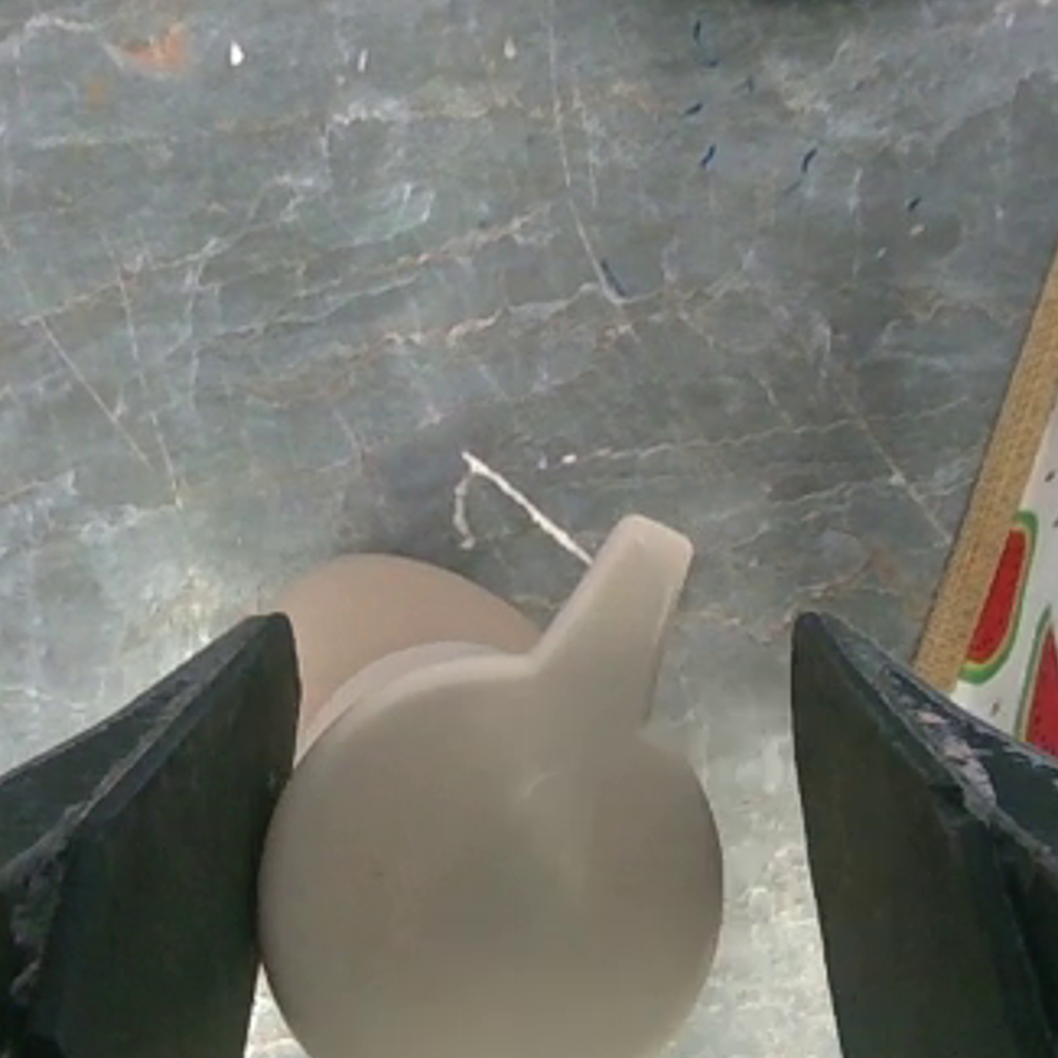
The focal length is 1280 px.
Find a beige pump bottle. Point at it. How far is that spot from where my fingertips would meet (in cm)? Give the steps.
Where the fingertips would meet: at (540, 644), depth ≈ 14.9 cm
Beige pump bottle: at (493, 857), depth ≈ 12.5 cm
Forward = object depth - fingertip depth = 12.5 - 14.9 = -2.4 cm
Right of the fingertips ≈ -0.4 cm
Down from the fingertips ≈ 1.8 cm
Straight-line distance = sqrt(forward^2 + right^2 + down^2) = sqrt((-2.4)^2 + (-0.4)^2 + 1.8^2) = 3.0 cm
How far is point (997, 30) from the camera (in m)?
0.353
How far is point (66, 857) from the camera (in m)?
0.082
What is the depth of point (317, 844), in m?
0.123
